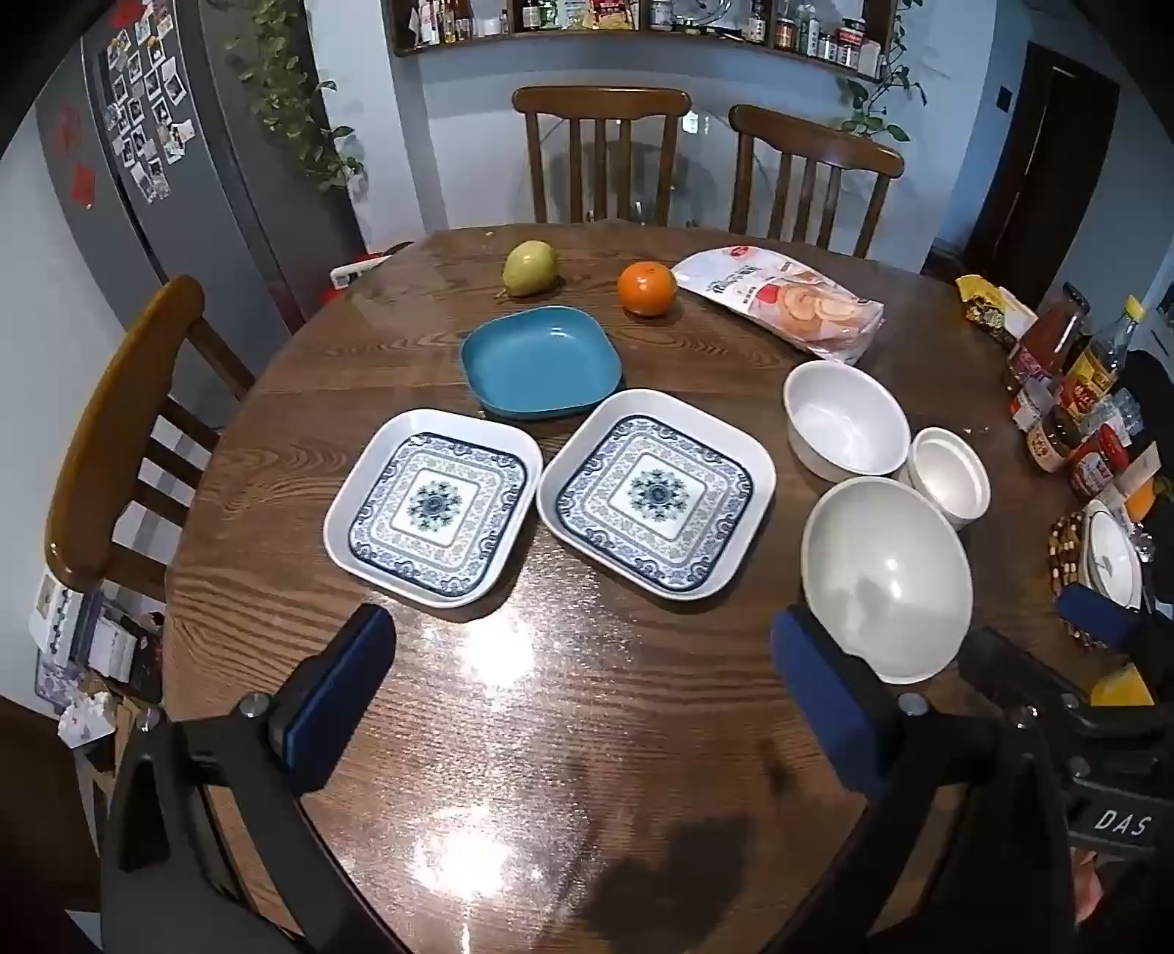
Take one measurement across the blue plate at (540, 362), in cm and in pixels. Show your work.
Actual size ≈ 12.9 cm
Edges: (468, 382), (611, 346)
Apparent size = √((611 − 468)² + (382 − 346)²) = 147 px
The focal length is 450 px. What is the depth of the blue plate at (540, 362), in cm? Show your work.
Depth = focal length × actual size ÷ apparent size = 450 × 12.9 ÷ 147 = 39.5 cm
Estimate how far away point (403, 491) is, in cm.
31.9
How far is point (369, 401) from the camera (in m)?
0.386
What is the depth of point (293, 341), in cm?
44.9
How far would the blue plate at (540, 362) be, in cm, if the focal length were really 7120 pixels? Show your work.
Depth = focal length × actual size ÷ apparent size = 7120 × 12.9 ÷ 147 = 624.8 cm
